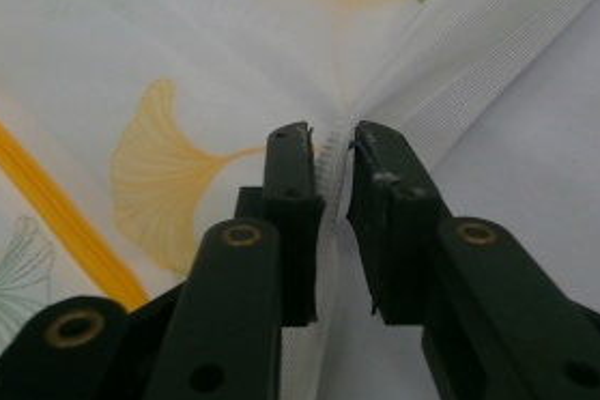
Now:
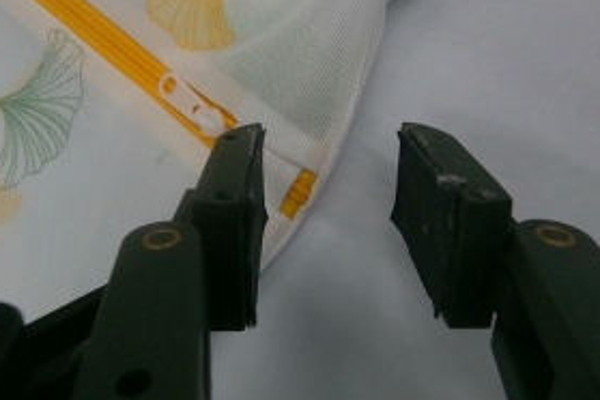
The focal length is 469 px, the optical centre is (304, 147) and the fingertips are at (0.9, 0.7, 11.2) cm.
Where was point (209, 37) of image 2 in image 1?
[180, 258]
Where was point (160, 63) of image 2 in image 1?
[133, 276]
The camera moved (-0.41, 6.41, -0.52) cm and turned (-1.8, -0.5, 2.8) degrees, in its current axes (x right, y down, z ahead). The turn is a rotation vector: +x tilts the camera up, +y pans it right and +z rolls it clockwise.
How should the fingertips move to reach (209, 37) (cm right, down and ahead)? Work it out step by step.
In image 1: (180, 258)
Lens distortion: small
Without the rotation = (180, 258) rotated by (1.8, 0.5, -2.8) degrees = (190, 248)
Disparity in y = 248 − 37 = 211 px
Pixels from centre = 248 − 147 = 101 px
Depth = (focal length × move down − pixels from centre × move ahead) / disparity = (469 × 6.41 − 101 × (-0.52)) / 211 = (3006.29 − (-52.52)) / 211 = 3058.81 / 211 = 14.5 cm
Right of the camera = (x − centre x) × depth / focal length = (209 − 304) × 14.5 / 469 = -2.9 cm
Down from the camera = (y − centre y) × depth / focal length = (37 − 147) × 14.5 / 469 = -3.4 cm
Offset = (right, down, depth) − fingertips = (-2.9, -3.4, 14.5) − (0.9, 0.7, 11.2) = (-3.8, -4.1, 3.3) cm
Between the fingers? no
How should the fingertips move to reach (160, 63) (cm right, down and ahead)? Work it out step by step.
In image 1: (133, 276)
Lens distortion: small
Without the rotation = (133, 276) rotated by (1.8, 0.5, -2.8) degrees = (145, 268)
Disparity in y = 268 − 63 = 205 px
Pixels from centre = 268 − 147 = 121 px
Depth = (focal length × move down − pixels from centre × move ahead) / disparity = (469 × 6.41 − 121 × (-0.52)) / 205 = (3006.29 − (-62.92)) / 205 = 3069.21 / 205 = 15.0 cm
Right of the camera = (x − centre x) × depth / focal length = (160 − 304) × 15.0 / 469 = -4.6 cm
Down from the camera = (y − centre y) × depth / focal length = (63 − 147) × 15.0 / 469 = -2.7 cm
Offset = (right, down, depth) − fingertips = (-4.6, -2.7, 15.0) − (0.9, 0.7, 11.2) = (-5.5, -3.4, 3.8) cm
Between the fingers? no
